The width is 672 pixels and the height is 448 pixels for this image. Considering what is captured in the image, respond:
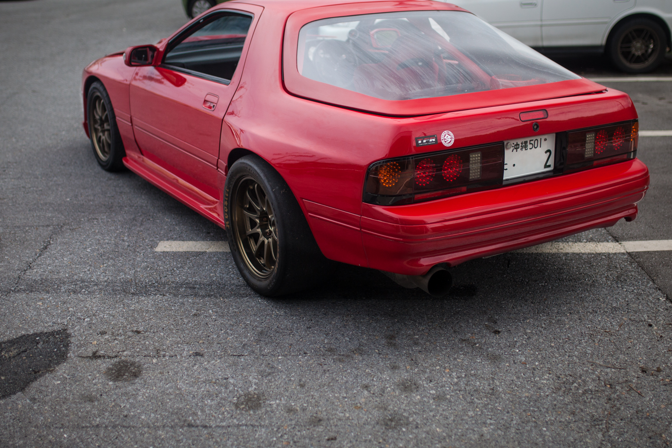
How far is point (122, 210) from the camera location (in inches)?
171

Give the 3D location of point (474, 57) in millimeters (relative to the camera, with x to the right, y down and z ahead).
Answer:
(681, -822, 3171)

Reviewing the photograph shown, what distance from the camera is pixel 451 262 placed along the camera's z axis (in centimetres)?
263

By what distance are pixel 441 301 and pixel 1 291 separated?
2233 mm

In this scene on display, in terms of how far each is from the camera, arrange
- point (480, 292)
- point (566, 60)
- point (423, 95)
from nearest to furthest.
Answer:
point (423, 95)
point (480, 292)
point (566, 60)

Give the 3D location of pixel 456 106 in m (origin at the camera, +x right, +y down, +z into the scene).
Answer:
(0.50, -0.49, 2.65)

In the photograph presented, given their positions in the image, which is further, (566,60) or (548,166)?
(566,60)

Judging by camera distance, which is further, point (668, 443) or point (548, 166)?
point (548, 166)

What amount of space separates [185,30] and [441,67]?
5.82 ft

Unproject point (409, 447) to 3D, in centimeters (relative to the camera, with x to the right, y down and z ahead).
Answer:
(25, 77, 220)

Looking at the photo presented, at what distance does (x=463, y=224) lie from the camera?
101 inches

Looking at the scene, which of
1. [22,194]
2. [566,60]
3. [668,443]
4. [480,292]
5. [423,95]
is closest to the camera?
[668,443]

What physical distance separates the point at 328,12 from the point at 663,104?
5079 mm

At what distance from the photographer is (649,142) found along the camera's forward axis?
562 cm

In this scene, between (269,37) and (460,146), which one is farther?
(269,37)

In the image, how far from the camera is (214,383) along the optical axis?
2532 mm

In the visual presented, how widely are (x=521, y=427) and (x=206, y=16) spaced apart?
285 centimetres

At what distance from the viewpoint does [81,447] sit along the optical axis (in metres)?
2.20

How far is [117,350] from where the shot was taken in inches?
108

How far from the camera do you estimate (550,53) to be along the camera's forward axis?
26.8 feet

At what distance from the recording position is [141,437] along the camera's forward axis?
2243 mm

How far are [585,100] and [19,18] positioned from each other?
41.8 ft

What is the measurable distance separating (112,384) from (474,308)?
1679mm
